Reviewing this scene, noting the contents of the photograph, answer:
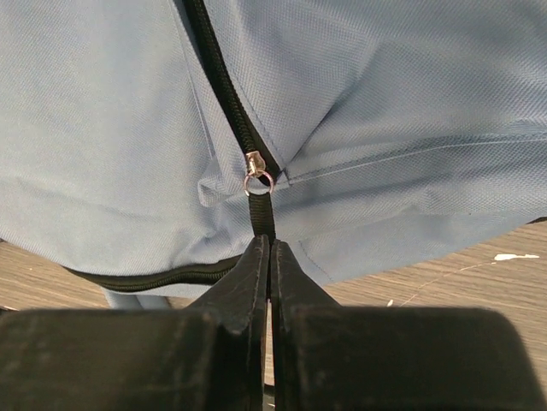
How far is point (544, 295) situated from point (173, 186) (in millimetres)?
254

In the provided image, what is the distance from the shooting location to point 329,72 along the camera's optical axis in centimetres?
16.7

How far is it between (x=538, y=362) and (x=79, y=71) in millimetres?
353

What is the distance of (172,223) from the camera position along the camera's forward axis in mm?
216

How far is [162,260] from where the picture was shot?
22.7cm

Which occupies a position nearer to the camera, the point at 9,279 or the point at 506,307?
the point at 506,307

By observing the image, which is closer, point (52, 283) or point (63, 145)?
point (63, 145)

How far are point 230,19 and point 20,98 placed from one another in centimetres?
13.5

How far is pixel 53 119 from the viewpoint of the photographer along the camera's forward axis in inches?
8.28

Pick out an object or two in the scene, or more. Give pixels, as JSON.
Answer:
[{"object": "metal slider", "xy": [256, 167]}]

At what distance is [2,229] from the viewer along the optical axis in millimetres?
232

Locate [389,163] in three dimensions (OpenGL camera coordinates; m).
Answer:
(0.056, 0.020, -0.177)

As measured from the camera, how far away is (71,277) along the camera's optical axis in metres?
0.325

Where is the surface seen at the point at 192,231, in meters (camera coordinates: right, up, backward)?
(-0.047, -0.015, -0.215)

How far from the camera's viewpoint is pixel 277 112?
168mm

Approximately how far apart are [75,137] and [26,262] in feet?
0.607

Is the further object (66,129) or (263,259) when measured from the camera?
(66,129)

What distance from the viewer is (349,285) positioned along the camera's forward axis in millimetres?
274
